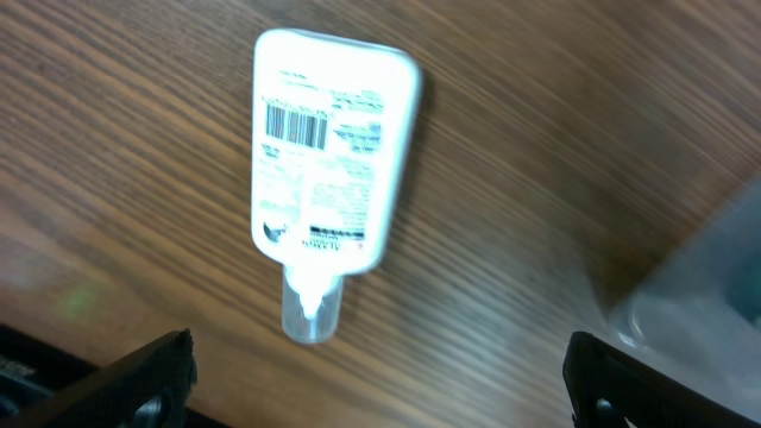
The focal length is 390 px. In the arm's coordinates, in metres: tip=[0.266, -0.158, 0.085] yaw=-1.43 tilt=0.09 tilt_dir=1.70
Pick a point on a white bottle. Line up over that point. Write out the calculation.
White bottle: pixel (337, 85)
Where the gripper would land: (399, 193)
Error right in the image ≈ -0.022 m
Error up in the image ≈ 0.054 m
Image right, in the arm's axes = (cos(yaw), sin(yaw)) = (cos(-1.43), sin(-1.43)) = (0.140, -0.990)
Image up, in the arm's axes = (-sin(yaw), cos(yaw)) = (0.990, 0.140)
Move = error right · image right + error up · image up = -0.022 · (0.140, -0.990) + 0.054 · (0.990, 0.140) = (0.050, 0.029) m
Goal = tip + move = (0.266, -0.158) + (0.050, 0.029) = (0.316, -0.129) m
Length of the move = √(0.050² + 0.029²) = 0.058 m
Lined up before moving (within 0.02 m)? 0.058 ≥ 0.02, so no
